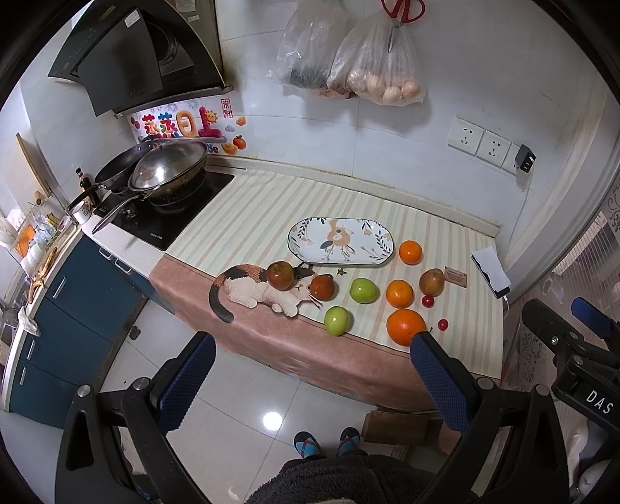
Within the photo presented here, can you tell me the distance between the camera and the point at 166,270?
58.5cm

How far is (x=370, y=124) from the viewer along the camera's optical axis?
57.4 cm

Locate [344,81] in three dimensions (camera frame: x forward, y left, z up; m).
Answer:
(0.422, -0.074, 0.411)

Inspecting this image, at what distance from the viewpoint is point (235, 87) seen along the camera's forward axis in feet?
1.960

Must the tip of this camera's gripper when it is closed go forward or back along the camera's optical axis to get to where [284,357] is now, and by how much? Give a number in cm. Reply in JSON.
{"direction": "forward", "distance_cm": 38.4}

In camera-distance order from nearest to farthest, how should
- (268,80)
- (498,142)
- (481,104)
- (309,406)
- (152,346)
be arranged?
(481,104), (498,142), (268,80), (309,406), (152,346)

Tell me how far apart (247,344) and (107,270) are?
1.059 meters

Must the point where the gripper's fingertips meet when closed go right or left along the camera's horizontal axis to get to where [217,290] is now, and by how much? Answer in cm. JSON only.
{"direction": "left", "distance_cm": 23.1}

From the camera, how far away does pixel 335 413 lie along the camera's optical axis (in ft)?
3.317

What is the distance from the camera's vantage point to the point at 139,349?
1.155 meters

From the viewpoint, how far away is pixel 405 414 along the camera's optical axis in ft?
2.677

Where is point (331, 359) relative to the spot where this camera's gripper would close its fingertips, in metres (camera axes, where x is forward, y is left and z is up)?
(0.321, -0.040, -0.160)

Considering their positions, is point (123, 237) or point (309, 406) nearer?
point (123, 237)

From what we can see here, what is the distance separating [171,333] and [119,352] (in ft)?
1.532

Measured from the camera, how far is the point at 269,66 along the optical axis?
1.674 ft

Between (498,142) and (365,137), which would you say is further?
(365,137)

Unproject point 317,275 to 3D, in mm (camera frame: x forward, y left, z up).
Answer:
(571, -13, -31)

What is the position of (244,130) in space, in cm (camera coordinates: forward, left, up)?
(73.6, 24.3, 47.7)

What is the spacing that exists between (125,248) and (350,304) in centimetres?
75.8

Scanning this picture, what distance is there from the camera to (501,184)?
510 millimetres

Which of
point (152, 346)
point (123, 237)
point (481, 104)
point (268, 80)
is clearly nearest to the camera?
point (481, 104)

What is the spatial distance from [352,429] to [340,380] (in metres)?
0.706

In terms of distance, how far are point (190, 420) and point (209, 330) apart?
80.8cm

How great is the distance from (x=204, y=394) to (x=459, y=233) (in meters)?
1.378

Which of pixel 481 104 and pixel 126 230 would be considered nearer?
pixel 481 104

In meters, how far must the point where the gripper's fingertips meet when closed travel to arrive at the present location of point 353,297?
0.389

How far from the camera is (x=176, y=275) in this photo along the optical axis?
57.6cm
